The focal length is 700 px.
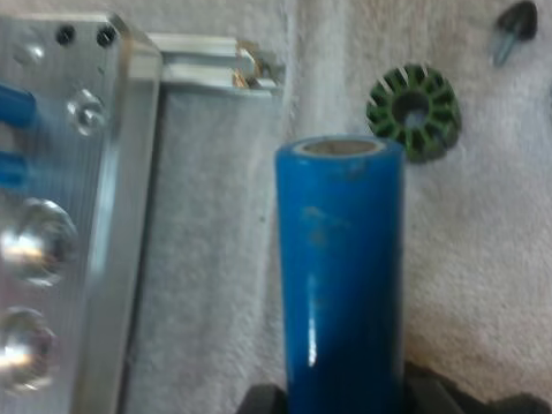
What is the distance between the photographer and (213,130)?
383 millimetres

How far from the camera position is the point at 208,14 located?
39.0 cm

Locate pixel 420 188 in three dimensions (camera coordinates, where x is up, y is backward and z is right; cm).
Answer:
(0.9, -34.6, 7.2)

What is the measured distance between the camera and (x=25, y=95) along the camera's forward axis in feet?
1.136

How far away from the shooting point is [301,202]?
0.262ft

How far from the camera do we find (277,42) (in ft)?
1.235

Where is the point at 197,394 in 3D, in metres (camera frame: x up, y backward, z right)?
(-0.099, -0.373, -0.041)

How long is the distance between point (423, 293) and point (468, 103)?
0.096 meters

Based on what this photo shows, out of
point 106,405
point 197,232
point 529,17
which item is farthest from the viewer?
point 197,232

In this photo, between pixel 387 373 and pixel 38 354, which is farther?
pixel 38 354

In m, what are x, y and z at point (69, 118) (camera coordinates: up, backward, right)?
(0.042, -0.343, -0.098)

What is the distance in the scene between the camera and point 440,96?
31.1 cm

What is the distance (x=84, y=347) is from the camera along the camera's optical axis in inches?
13.13

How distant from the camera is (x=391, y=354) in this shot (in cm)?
8.5

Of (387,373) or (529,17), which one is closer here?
(387,373)

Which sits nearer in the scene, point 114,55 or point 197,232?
point 114,55

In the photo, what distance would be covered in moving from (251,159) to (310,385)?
0.964 ft

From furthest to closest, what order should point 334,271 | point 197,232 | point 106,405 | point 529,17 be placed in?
point 197,232 → point 106,405 → point 529,17 → point 334,271

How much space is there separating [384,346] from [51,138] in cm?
29.2

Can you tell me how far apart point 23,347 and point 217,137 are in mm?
142

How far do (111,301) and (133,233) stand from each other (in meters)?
0.036

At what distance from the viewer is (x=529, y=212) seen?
1.082 ft

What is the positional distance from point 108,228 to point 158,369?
88 mm
